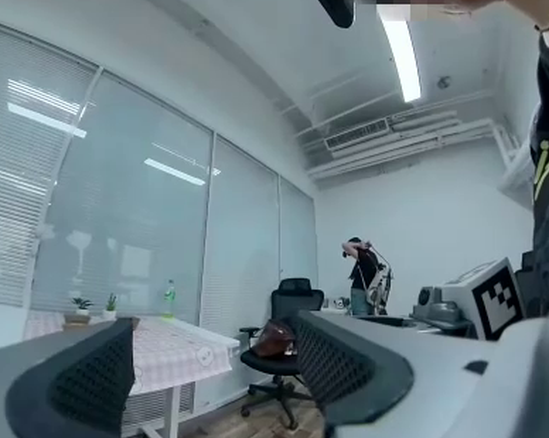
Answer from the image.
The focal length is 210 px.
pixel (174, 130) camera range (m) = 1.45
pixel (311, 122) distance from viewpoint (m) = 3.15
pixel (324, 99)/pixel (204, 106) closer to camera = pixel (204, 106)
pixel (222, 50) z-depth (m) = 2.07
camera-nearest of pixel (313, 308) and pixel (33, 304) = pixel (33, 304)
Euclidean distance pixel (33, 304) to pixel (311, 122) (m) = 3.63
